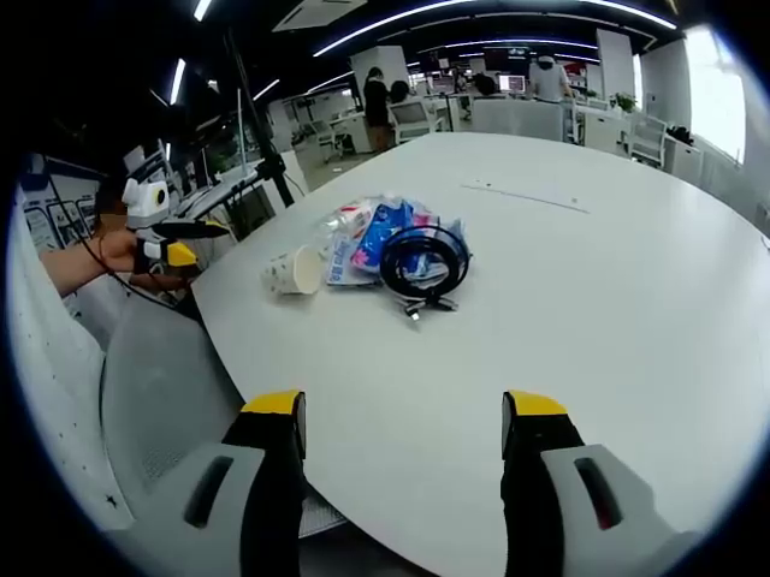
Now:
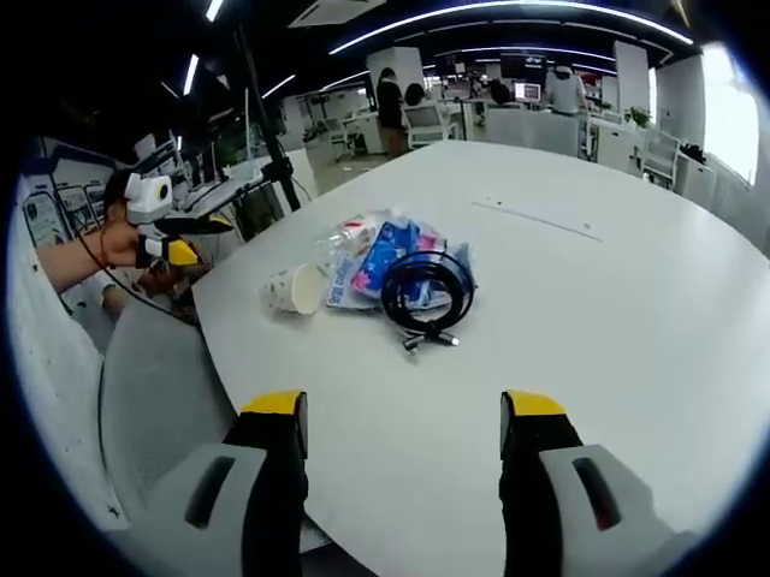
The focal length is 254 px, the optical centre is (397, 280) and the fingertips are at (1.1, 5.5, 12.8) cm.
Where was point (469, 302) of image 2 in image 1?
[465, 270]
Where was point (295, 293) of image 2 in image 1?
[296, 274]
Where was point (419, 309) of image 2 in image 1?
[417, 280]
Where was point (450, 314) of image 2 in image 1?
[448, 280]
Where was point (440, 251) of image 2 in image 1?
[435, 226]
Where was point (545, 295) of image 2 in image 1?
[538, 261]
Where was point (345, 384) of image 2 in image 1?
[349, 356]
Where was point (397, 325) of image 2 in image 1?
[397, 294]
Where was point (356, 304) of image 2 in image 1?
[356, 280]
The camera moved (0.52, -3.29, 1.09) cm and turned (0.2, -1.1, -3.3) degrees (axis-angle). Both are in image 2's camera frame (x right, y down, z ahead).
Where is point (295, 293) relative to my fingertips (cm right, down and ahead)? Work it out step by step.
In image 1: (296, 274)
Lens distortion: too large to triangulate
Depth ≈ 31.6 cm
Right of the camera ≈ -13.5 cm
Down from the camera ≈ 1.8 cm
From the fingertips = (right, down, depth) - fingertips = (-13.5, 1.8, 31.6) - (1.1, 5.5, 12.8) = (-14.6, -3.7, 18.8) cm
Between the fingers? no
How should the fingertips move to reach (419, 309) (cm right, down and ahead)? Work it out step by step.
In image 1: (417, 280)
Lens distortion: small
Without the rotation = (417, 280) rotated by (-0.2, 1.1, 3.3) degrees = (422, 282)
Shift in y = 282 - 309 = -27 px
Pixels from centre = 282 - 280 = 2 px
Depth = (focal length × move down - pixels from centre × move ahead) / shift = (254 × (-3.29) - 2 × 1.09) / (-27) = (-835.66 - 2.18) / (-27) = -837.84 / (-27) = 31.0 cm
Right of the camera = (x - centre x) × depth / focal length = (419 - 397) × 31.0 / 254 = 2.7 cm
Down from the camera = (y - centre y) × depth / focal length = (309 - 280) × 31.0 / 254 = 3.5 cm
From the fingertips = (right, down, depth) - fingertips = (2.7, 3.5, 31.0) - (1.1, 5.5, 12.8) = (1.6, -2.0, 18.2) cm
Between the fingers? no
